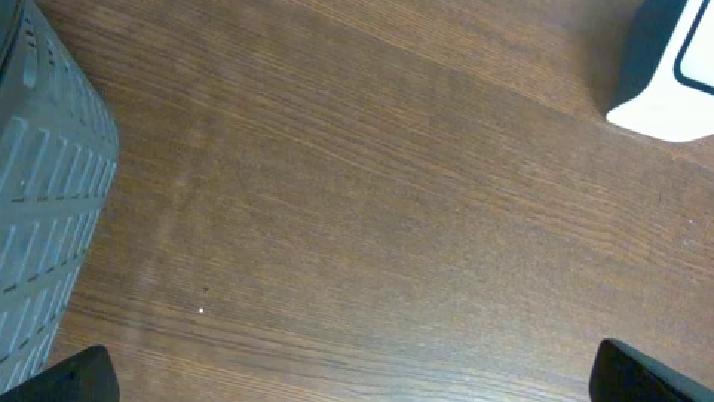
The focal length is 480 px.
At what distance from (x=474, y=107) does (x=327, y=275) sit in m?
0.186

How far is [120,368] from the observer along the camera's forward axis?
34.9 cm

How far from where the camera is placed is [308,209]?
37.8cm

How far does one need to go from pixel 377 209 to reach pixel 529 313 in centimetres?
16.2

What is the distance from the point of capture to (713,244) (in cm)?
45.5

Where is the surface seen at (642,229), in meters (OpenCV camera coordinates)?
(0.262, 0.026, 0.439)

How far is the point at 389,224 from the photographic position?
1.284 ft

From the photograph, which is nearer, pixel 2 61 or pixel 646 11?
pixel 2 61

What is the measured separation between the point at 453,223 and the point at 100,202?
0.869ft

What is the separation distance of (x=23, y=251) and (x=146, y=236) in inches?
6.65

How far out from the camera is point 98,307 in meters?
0.347

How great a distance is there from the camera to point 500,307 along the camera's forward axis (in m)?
0.410

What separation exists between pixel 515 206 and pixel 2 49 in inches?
15.12

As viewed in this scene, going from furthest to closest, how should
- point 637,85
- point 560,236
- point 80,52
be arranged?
point 560,236, point 637,85, point 80,52

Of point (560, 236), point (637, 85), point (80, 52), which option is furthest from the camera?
point (560, 236)

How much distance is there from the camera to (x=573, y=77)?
42.7cm

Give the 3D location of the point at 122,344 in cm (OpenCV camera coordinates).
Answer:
(-17.1, 10.5, 34.9)

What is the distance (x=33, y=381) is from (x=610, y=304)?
0.457m

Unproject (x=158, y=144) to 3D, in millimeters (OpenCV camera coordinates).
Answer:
(-147, -42, 356)

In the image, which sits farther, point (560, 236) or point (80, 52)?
point (560, 236)

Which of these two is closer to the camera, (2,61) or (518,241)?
(2,61)

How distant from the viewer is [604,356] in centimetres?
8.9

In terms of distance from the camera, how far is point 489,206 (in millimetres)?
409
